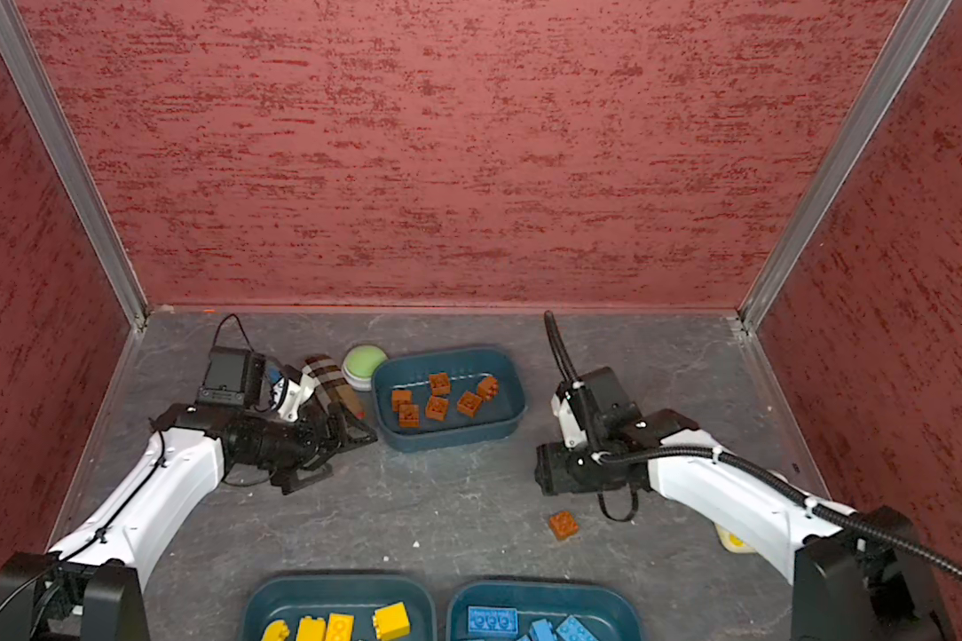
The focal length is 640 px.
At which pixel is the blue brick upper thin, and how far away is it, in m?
(496, 619), 0.849 m
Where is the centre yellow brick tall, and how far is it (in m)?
(341, 626), 0.852 m
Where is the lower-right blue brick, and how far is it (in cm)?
(573, 629), 85.3 cm
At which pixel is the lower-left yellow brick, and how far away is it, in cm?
(311, 636), 82.5 cm
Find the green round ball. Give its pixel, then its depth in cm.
(358, 366), 112.5 cm
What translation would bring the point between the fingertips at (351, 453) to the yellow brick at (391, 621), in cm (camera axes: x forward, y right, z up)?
-1.3, 5.4, -22.0
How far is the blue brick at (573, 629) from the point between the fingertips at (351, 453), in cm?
37.6
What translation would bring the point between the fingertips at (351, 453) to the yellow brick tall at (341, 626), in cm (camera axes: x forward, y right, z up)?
-0.5, -1.4, -22.9
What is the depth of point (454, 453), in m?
1.043
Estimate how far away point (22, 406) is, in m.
0.919
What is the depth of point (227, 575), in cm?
90.5
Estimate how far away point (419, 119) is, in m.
0.967
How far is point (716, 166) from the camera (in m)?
1.044
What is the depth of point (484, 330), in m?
1.232
